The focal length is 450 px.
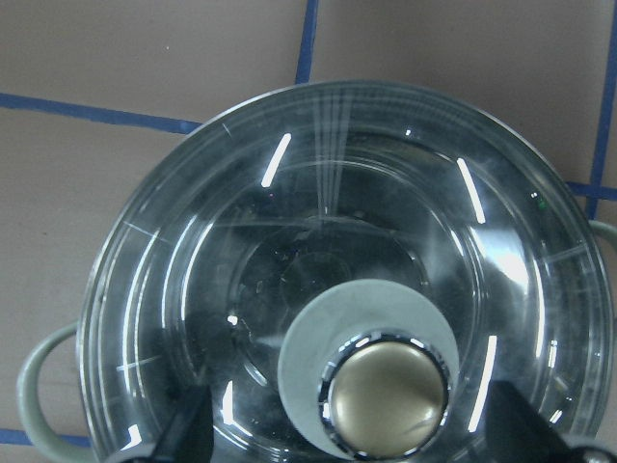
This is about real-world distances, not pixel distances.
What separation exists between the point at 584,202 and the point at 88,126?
37.3 centimetres

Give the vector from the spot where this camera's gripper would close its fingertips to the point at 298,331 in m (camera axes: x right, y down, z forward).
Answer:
(-0.017, -0.022, 0.003)

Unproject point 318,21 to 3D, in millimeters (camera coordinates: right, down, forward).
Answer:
(4, -152, 323)

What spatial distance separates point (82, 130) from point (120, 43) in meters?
0.067

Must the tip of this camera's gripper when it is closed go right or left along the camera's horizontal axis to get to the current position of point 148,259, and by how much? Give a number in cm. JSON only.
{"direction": "left", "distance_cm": 8.7}

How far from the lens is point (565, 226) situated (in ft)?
0.655

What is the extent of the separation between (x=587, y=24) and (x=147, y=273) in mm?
363

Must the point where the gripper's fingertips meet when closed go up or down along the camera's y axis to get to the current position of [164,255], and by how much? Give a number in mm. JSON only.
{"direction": "up", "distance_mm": 47}

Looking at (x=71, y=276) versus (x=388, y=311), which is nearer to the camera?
(x=388, y=311)

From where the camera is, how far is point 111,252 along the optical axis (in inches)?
7.69

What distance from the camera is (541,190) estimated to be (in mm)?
198

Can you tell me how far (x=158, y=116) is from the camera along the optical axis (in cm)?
31.8

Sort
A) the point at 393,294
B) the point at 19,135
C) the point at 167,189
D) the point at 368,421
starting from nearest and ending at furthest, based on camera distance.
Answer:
1. the point at 368,421
2. the point at 393,294
3. the point at 167,189
4. the point at 19,135

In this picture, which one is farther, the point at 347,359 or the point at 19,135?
the point at 19,135

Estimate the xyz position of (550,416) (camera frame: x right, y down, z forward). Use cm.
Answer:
(11.3, 8.8, 21.1)

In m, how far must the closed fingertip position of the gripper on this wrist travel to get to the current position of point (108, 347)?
0.109

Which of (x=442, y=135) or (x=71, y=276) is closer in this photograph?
(x=442, y=135)

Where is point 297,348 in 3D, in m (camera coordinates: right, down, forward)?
(-0.006, 0.043, 0.162)

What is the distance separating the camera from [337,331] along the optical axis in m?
0.157

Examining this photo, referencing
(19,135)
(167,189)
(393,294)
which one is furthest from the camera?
(19,135)

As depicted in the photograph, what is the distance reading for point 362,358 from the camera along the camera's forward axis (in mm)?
142

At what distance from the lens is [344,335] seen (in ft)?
0.507

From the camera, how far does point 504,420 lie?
130 mm

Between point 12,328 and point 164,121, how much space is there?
183 millimetres

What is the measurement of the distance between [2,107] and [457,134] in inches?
11.99

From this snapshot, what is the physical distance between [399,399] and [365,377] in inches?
0.51

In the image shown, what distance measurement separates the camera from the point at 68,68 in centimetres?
31.1
